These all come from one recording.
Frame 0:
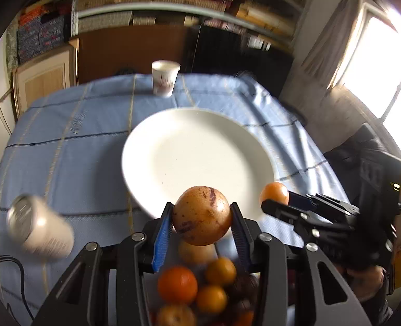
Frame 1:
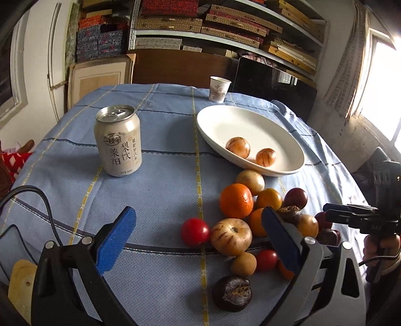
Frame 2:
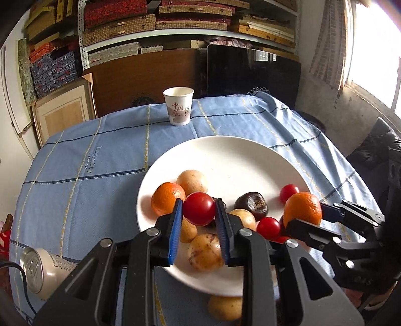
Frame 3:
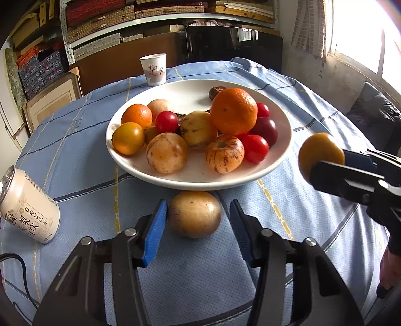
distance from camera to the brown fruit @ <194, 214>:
11.0 cm.
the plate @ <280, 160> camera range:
13.2 cm.
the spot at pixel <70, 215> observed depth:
13.4 cm.
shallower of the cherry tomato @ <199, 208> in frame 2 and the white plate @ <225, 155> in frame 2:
The cherry tomato.
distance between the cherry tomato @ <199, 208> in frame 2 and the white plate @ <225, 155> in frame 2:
18.2 cm.
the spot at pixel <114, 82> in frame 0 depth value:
40.3 cm.
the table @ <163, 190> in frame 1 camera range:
20.7 cm.
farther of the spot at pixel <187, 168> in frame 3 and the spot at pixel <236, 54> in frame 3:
The spot at pixel <236, 54> in frame 3.
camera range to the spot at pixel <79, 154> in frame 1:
21.9 cm.
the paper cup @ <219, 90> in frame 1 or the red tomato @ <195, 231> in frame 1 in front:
The red tomato.
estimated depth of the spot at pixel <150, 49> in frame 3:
87.1 cm.
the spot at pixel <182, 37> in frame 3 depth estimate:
86.7 cm.
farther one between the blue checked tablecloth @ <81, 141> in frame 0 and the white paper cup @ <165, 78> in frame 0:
The white paper cup.
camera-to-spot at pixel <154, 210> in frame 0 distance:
18.2 cm.
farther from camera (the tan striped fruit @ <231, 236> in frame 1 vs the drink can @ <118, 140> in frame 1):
The drink can.
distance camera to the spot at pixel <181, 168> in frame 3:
15.9 cm.
